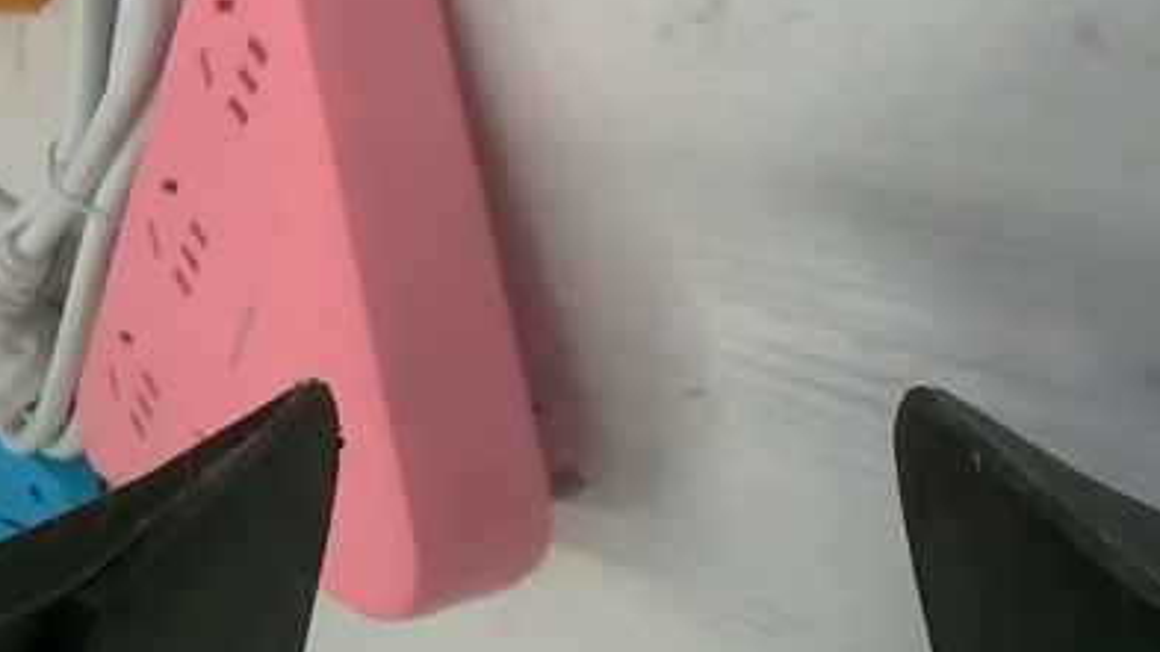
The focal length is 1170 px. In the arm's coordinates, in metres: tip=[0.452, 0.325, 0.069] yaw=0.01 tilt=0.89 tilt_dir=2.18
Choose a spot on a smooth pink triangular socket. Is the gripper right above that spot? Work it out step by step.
Smooth pink triangular socket: at (296, 264)
Going straight down, the gripper lands at: (806, 337)
Error right in the image ~ -0.077 m
Error up in the image ~ 0.012 m
Image right, in the arm's axes = (cos(yaw), sin(yaw)) = (cos(0.01), sin(0.01)) = (1.000, 0.010)
Image up, in the arm's axes = (-sin(yaw), cos(yaw)) = (-0.010, 1.000)
Move = error right * image right + error up * image up = -0.077 * (1.000, 0.010) + 0.012 * (-0.010, 1.000) = (-0.077, 0.011) m
New position = tip + move = (0.452, 0.325) + (-0.077, 0.011) = (0.375, 0.336) m
Length of the move = sqrt((-0.077)**2 + 0.011**2) = 0.078 m
Lined up (within 0.02 m)? 0.078 >= 0.02, so no
